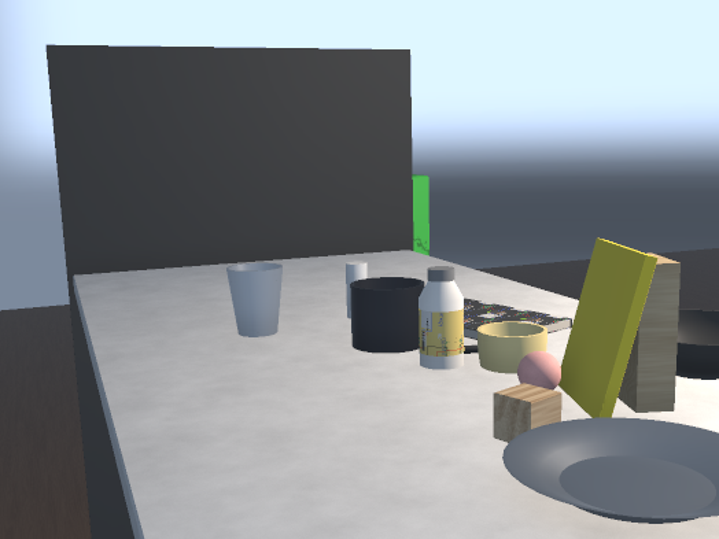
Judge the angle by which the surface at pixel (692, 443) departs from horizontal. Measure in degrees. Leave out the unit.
25

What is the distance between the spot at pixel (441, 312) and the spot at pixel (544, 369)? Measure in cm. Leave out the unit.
15.1

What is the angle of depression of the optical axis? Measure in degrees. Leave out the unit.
9

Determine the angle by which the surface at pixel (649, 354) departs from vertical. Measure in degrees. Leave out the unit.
0

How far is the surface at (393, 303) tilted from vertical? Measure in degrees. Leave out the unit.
0

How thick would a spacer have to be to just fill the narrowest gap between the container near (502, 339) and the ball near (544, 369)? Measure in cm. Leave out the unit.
5.0

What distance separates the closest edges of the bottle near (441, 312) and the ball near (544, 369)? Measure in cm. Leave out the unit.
10.3

